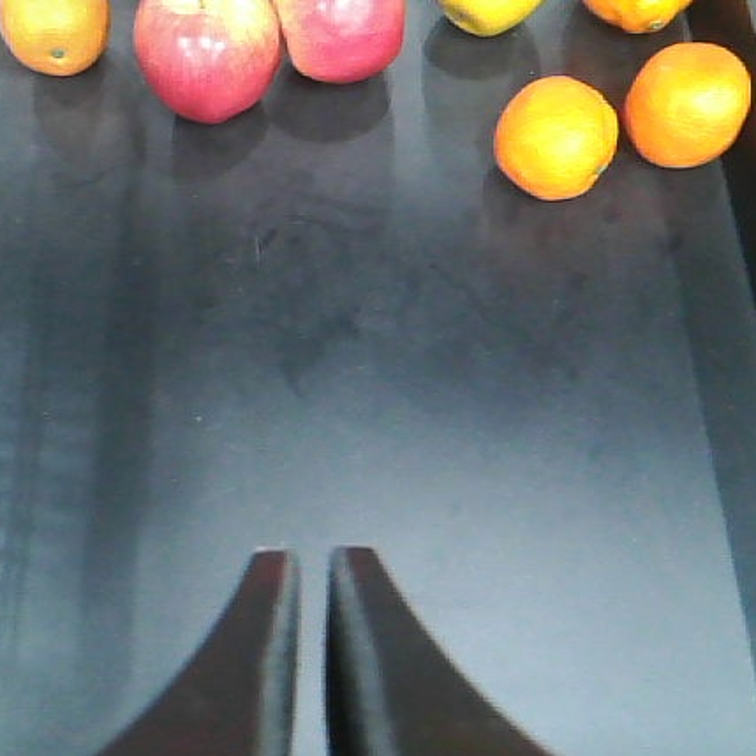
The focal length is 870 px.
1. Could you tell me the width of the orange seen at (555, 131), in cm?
7.0 cm.
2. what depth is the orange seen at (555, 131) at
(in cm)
52.5 cm.
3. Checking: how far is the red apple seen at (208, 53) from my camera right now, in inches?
21.5 in.
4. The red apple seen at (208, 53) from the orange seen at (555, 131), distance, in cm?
21.7 cm.
